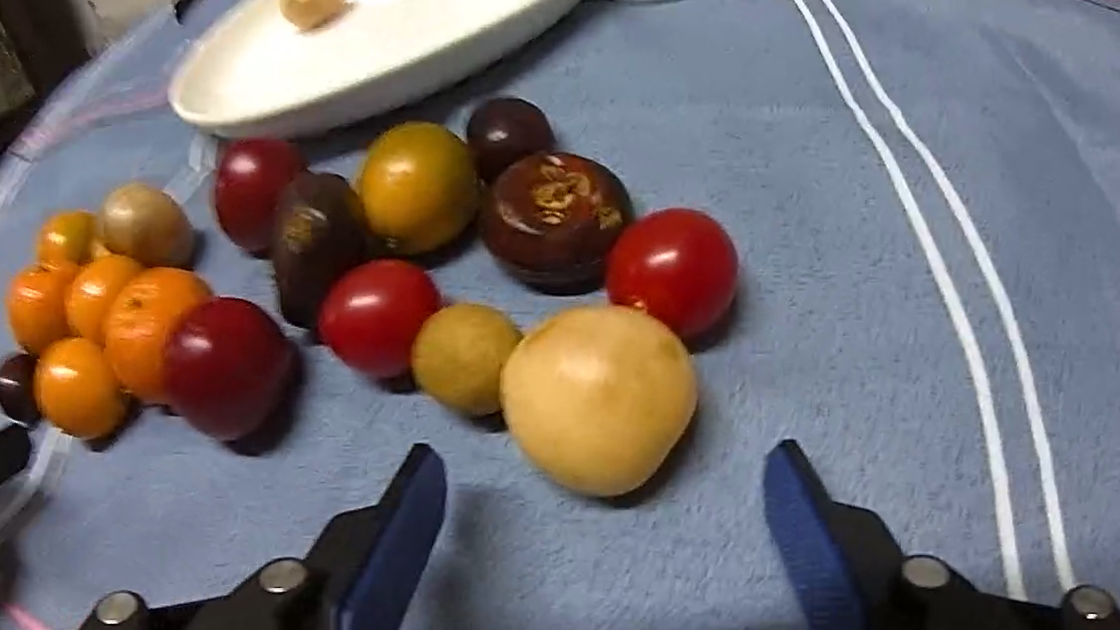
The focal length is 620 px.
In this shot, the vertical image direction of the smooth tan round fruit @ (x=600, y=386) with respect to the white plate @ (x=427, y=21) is down.
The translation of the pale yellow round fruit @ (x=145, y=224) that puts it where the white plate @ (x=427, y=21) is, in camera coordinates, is 0.08 meters right, 0.12 meters up and 0.11 meters forward.
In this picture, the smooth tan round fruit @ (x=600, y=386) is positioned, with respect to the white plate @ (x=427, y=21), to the right.
